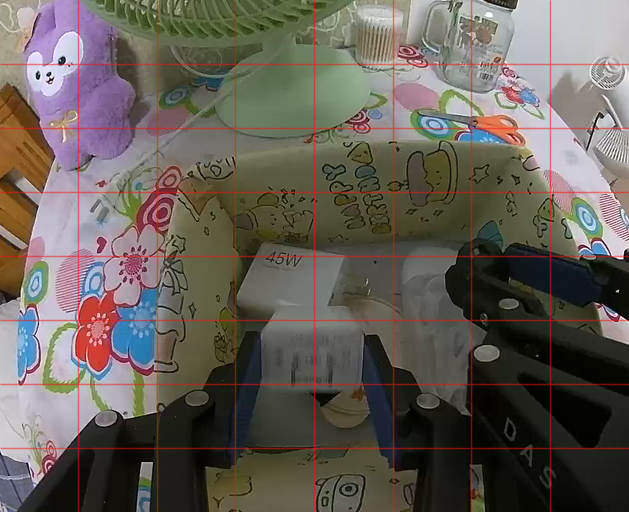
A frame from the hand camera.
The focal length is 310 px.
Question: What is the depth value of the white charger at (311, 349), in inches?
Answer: 4.2 inches

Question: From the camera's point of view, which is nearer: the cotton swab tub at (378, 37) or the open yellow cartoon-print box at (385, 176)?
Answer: the open yellow cartoon-print box

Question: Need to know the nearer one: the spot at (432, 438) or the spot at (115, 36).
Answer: the spot at (432, 438)

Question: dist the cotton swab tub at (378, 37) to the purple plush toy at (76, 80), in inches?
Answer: 13.3 inches

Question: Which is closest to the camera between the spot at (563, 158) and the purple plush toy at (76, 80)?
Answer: the purple plush toy at (76, 80)

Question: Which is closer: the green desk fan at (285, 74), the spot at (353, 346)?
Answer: the spot at (353, 346)

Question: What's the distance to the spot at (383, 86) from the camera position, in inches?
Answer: 12.5 inches

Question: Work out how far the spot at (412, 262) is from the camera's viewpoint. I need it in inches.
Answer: 7.5 inches

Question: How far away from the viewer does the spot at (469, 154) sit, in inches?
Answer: 5.7 inches

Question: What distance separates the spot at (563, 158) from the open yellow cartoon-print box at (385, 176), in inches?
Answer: 11.4 inches

